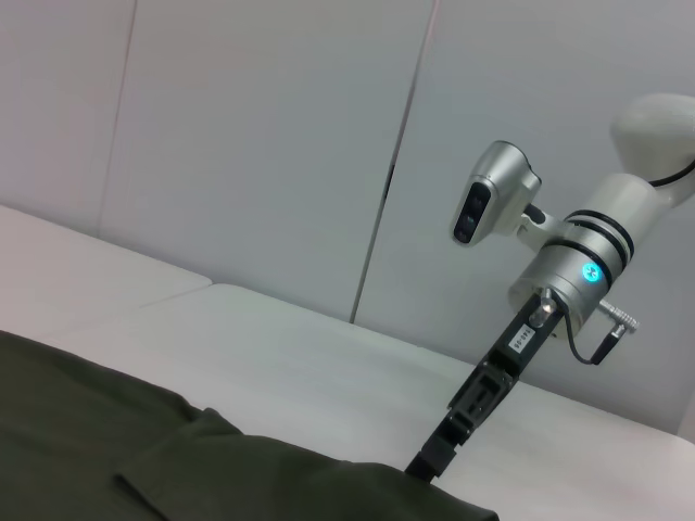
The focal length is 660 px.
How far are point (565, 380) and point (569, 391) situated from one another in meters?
0.01

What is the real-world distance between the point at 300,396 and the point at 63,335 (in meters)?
0.21

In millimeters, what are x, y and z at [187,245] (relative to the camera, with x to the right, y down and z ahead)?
(-206, -26, 890)

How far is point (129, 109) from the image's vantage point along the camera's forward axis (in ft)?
2.91

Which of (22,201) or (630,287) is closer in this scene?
(630,287)

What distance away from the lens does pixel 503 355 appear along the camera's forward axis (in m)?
0.43

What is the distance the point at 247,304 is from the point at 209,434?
36.2cm

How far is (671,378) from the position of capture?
28.91 inches

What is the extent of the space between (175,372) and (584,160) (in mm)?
489

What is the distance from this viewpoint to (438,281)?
0.80 meters

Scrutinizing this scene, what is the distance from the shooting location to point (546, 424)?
65.6 centimetres

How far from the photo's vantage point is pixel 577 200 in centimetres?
74.1

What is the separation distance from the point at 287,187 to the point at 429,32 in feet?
0.82

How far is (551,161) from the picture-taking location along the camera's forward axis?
0.74 m

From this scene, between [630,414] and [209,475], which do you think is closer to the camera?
[209,475]

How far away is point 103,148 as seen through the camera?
0.91 meters

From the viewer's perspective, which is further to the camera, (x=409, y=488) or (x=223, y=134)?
(x=223, y=134)

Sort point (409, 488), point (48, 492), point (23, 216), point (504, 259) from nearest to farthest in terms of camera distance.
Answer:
1. point (48, 492)
2. point (409, 488)
3. point (504, 259)
4. point (23, 216)

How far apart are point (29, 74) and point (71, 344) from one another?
1.718 ft

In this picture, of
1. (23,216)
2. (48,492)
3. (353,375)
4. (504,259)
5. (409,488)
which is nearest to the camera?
(48,492)

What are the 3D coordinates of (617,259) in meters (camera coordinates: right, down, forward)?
(0.200, -0.004, 0.482)

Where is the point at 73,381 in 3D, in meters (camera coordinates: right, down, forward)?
(-0.196, 0.086, 0.491)

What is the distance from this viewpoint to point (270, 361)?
0.64 m
